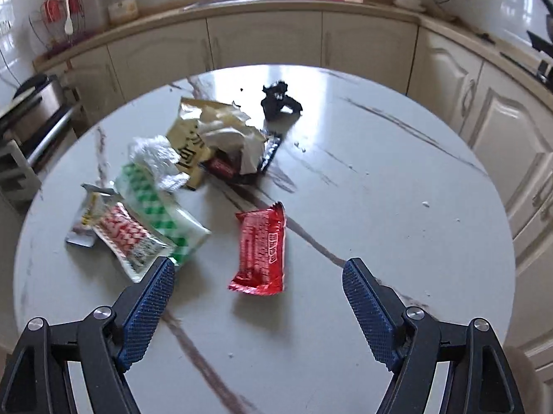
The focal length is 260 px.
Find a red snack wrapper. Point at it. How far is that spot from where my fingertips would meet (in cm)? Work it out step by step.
Where the fingertips would meet: pixel (258, 264), depth ≈ 12.9 cm
Red snack wrapper: pixel (261, 249), depth ≈ 16.1 cm
Forward = object depth − fingertip depth = 16.1 − 12.9 = 3.2 cm
Right of the fingertips ≈ 0.2 cm
Down from the fingertips ≈ -0.1 cm
Straight-line distance = √(forward² + right² + down²) = √(3.2² + 0.2² + (-0.1)²) = 3.2 cm
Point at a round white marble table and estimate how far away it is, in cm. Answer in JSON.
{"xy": [384, 183], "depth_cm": 21.3}
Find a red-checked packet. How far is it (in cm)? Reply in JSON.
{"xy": [129, 236], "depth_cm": 16.9}
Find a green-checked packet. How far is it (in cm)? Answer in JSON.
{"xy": [160, 208], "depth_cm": 18.6}
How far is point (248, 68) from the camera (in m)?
0.430
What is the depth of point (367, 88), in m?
0.349
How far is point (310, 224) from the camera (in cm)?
19.2
